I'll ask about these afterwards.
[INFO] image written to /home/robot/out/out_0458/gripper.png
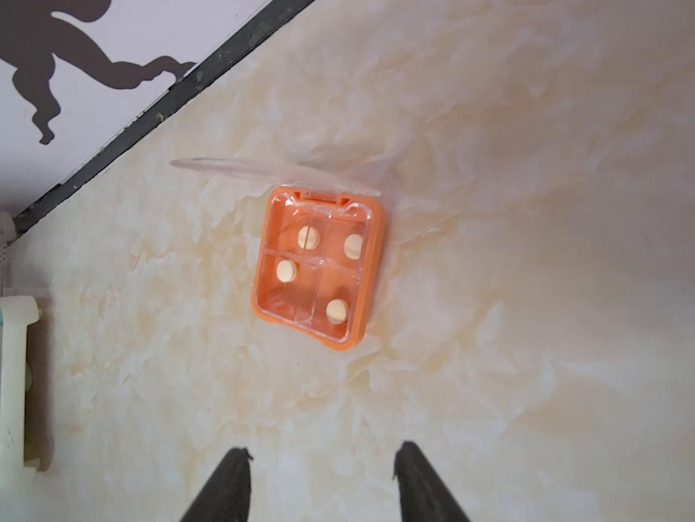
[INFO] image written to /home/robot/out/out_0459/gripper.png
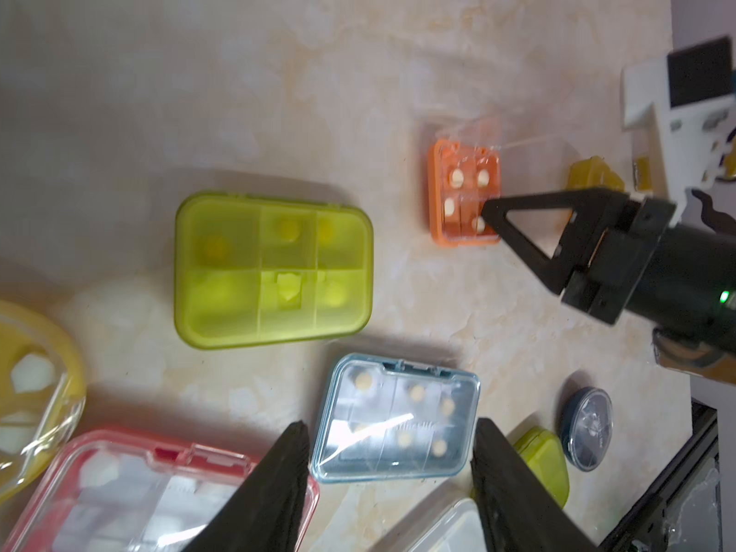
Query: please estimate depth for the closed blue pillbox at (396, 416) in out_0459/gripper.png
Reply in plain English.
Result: The closed blue pillbox at (396, 416) in out_0459/gripper.png sits 7.7 in from the camera.
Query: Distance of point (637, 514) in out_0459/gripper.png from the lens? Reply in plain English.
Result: Point (637, 514) in out_0459/gripper.png lies at roughly 15.0 in from the camera.
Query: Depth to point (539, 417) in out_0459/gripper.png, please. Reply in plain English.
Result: From where the picture was taken, point (539, 417) in out_0459/gripper.png is about 11.4 in away.
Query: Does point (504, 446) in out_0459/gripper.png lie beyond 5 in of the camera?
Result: No
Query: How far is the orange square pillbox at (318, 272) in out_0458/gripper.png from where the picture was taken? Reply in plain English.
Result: The scene depth at the orange square pillbox at (318, 272) in out_0458/gripper.png is 7.2 in.
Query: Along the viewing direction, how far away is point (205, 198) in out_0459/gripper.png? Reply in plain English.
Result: By my estimate, point (205, 198) in out_0459/gripper.png is 5.7 in from the camera.
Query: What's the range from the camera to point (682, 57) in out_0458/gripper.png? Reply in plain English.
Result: The distance between the lens and point (682, 57) in out_0458/gripper.png is 5.1 in.
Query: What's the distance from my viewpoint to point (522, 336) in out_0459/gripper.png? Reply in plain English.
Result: From where the picture was taken, point (522, 336) in out_0459/gripper.png is about 10.8 in away.
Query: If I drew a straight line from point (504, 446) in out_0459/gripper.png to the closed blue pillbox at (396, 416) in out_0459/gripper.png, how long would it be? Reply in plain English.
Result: The Euclidean distance from point (504, 446) in out_0459/gripper.png to the closed blue pillbox at (396, 416) in out_0459/gripper.png measures 4.9 in.
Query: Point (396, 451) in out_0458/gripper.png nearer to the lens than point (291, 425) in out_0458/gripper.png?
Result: Yes
